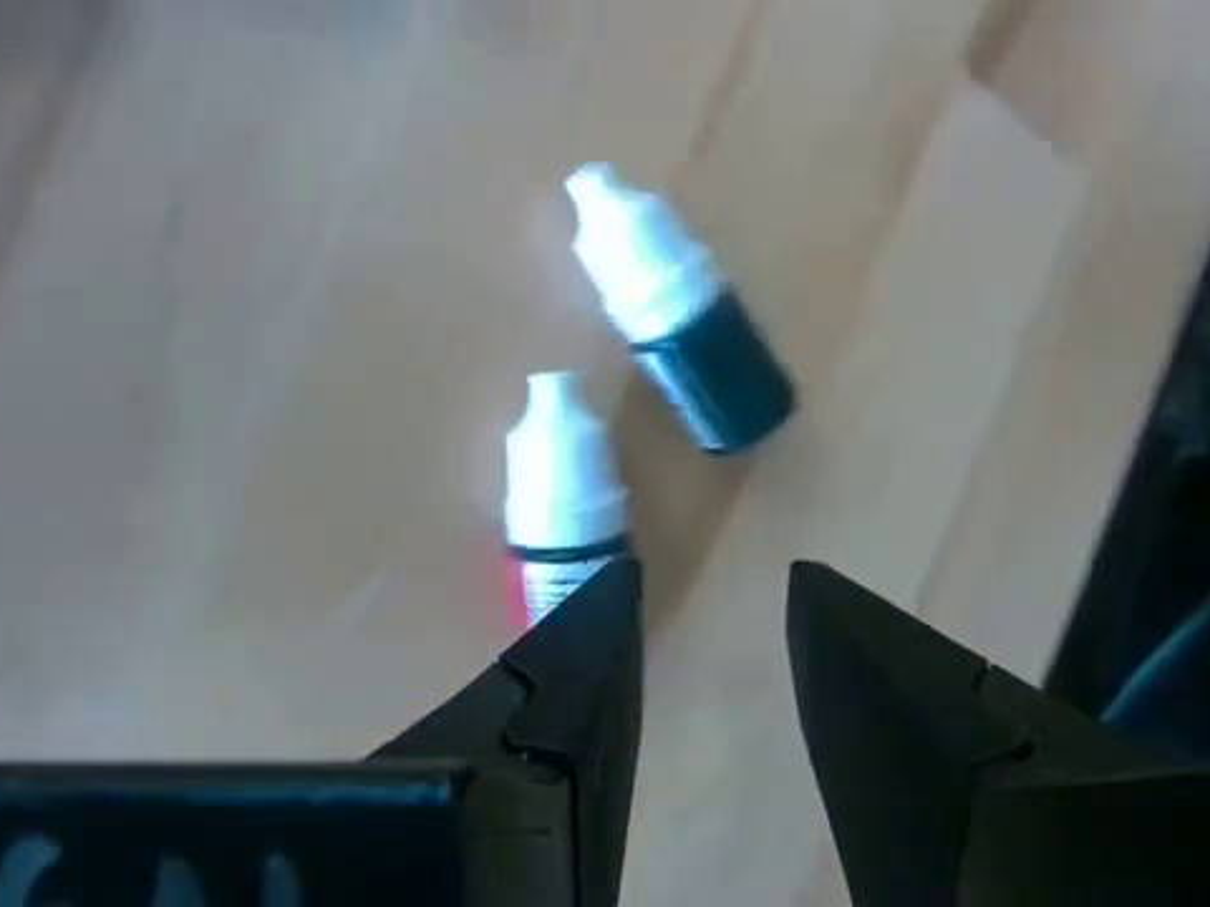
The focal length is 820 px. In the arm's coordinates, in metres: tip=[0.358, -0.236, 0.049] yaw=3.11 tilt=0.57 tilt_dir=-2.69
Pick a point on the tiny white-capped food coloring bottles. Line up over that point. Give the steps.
Tiny white-capped food coloring bottles: at (563, 490)
Going straight down, the gripper lands at: (609, 553)
Gap right in the image ~ -0.015 m
Gap up in the image ~ 0.014 m
Image right, in the arm's axes = (cos(yaw), sin(yaw)) = (cos(3.11), sin(3.11)) = (-1.000, 0.032)
Image up, in the arm's axes = (-sin(yaw), cos(yaw)) = (-0.032, -1.000)
Move = gap right * image right + gap up * image up = -0.015 * (-1.000, 0.032) + 0.014 * (-0.032, -1.000) = (0.015, -0.014) m
Goal = tip + move = (0.358, -0.236) + (0.015, -0.014) = (0.373, -0.250) m
Distance to move = sqrt(0.015**2 + (-0.014)**2) = 0.021 m
Lined up to begin with (within 0.02 m)? 0.021 >= 0.02, so no
